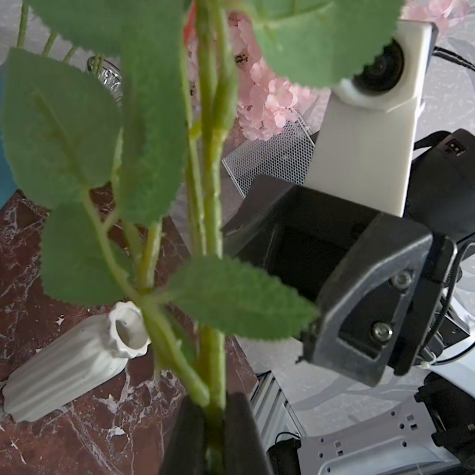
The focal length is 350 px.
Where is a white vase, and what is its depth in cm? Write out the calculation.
Position in the image: (91, 353)
Opposite edges: (57, 338), (91, 389)
Size in pixels = sqrt((91 - 57)**2 + (389 - 338)**2) = 61 px
Physical size ~ 5.7 cm
Distance from the camera = focal length * physical size / size in pixels = 350 * 5.7 / 61 = 32.7 cm
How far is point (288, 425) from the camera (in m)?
0.819
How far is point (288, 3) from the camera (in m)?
0.071
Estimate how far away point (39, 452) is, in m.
0.378
